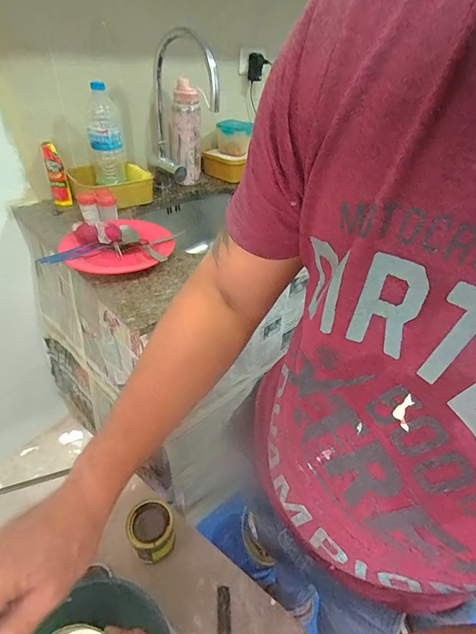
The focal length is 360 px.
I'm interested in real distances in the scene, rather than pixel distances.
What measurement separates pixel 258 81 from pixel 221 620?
135.5 cm

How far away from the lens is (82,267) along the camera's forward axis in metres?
0.649

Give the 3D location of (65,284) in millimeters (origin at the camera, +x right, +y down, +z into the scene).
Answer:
(-415, -78, 857)

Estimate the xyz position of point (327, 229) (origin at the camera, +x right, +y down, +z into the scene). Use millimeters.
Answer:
(59, -58, 235)

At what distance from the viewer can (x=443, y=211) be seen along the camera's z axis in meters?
0.181

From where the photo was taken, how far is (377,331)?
23.0 centimetres

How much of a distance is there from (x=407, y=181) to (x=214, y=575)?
64.1 cm

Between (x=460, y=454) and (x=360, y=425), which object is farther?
(x=360, y=425)

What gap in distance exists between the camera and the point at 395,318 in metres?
0.217

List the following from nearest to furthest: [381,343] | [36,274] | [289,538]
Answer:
[381,343] → [289,538] → [36,274]

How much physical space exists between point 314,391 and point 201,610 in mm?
468

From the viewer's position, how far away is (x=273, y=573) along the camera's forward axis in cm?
102.9

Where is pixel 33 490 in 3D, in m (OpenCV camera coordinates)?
(-0.377, 0.321, 0.655)

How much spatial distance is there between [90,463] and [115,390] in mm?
560

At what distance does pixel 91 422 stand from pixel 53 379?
23.3cm

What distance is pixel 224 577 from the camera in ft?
1.885

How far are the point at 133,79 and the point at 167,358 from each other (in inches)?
37.61

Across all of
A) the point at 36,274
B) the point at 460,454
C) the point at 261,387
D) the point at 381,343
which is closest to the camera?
the point at 460,454

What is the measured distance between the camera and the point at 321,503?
0.303m

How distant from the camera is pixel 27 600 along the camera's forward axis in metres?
0.289

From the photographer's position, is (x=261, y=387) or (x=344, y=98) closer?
(x=344, y=98)

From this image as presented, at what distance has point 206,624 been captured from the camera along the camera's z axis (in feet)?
1.717

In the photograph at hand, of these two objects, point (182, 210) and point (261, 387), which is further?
point (182, 210)
